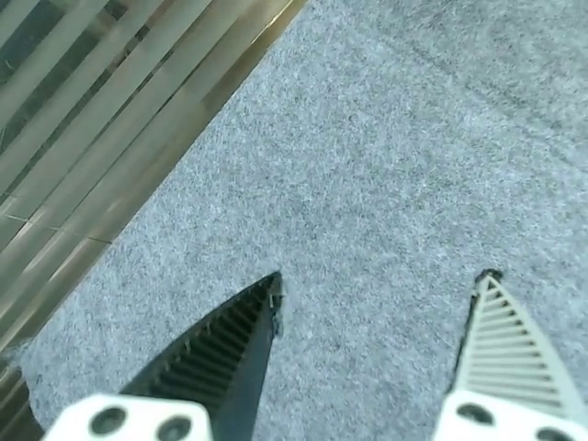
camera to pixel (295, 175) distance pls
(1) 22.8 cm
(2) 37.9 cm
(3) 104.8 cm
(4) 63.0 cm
1
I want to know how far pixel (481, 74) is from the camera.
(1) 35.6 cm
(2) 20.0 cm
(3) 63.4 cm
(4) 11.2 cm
2
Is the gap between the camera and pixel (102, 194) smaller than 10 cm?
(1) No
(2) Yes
1
